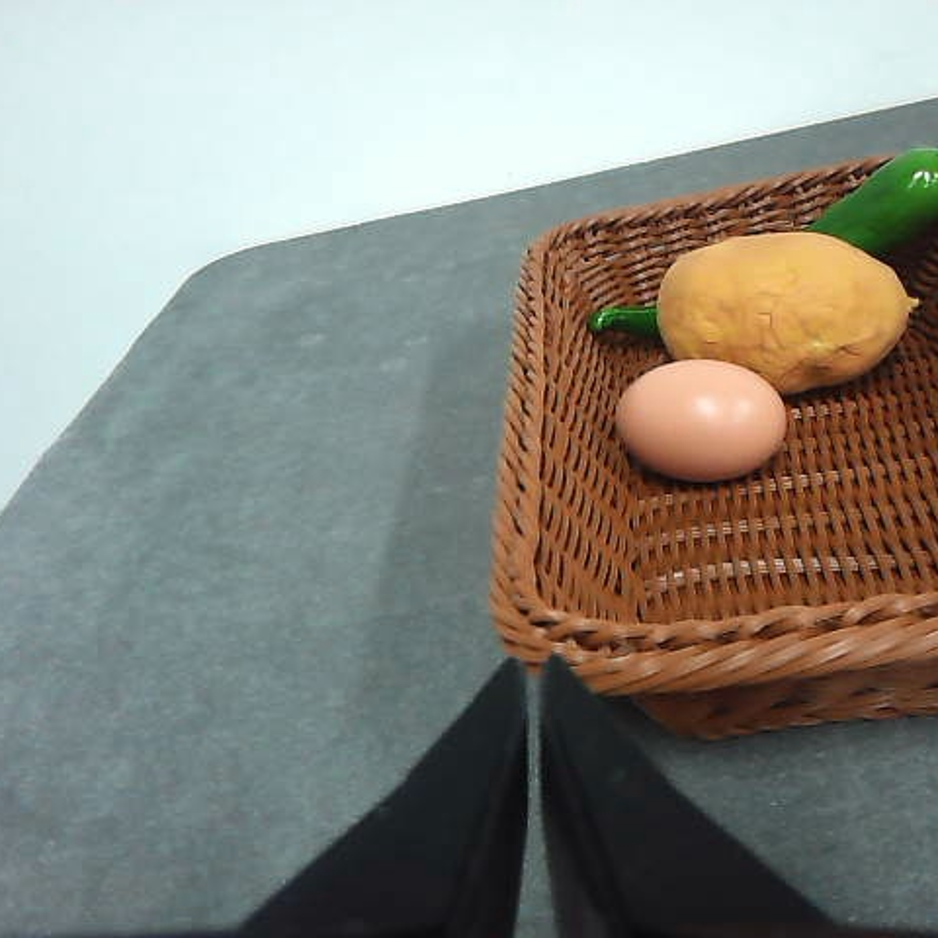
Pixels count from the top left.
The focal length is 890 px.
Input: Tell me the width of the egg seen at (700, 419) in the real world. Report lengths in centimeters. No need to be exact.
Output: About 6 cm
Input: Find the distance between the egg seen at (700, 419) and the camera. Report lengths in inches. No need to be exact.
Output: About 12 in
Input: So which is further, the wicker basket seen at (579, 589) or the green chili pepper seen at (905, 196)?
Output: The green chili pepper
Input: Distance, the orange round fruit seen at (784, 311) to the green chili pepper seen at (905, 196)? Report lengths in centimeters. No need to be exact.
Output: About 9 cm
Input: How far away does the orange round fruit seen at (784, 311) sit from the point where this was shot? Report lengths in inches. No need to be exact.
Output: About 13 in
